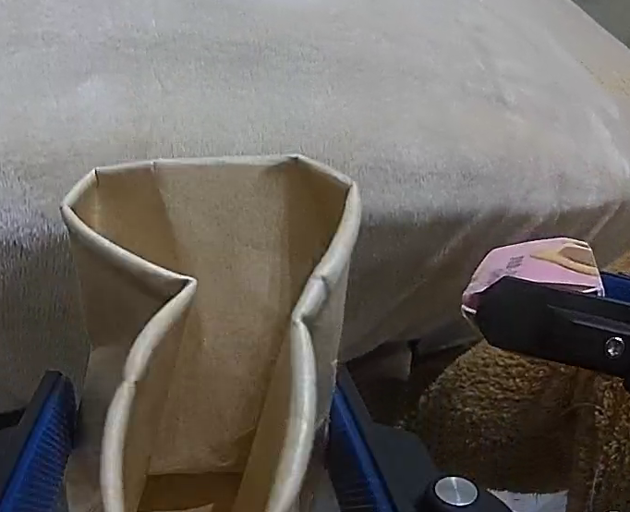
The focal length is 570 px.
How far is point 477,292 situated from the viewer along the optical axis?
6.07 inches

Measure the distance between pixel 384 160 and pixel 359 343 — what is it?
152 millimetres

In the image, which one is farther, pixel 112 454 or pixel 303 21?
pixel 303 21

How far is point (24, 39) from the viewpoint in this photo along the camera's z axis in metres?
0.204

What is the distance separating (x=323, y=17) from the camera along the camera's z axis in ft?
1.036

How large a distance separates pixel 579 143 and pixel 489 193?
15.6 cm

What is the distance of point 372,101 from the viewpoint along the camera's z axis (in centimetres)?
29.9

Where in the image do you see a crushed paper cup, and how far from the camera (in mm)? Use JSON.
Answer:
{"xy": [211, 395], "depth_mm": 106}

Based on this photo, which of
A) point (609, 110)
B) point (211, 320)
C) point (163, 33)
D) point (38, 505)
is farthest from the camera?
point (609, 110)

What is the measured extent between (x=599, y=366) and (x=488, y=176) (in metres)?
0.226

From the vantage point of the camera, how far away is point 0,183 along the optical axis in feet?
0.588

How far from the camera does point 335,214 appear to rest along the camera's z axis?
97 millimetres

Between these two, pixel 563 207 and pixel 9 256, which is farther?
pixel 563 207

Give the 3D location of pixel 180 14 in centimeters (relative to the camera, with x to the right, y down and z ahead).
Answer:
(-6.2, -11.8, 25.5)

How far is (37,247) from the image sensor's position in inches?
7.52

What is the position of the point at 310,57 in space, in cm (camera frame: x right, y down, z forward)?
(0.0, -10.4, 28.9)

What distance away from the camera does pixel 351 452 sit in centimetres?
9.5
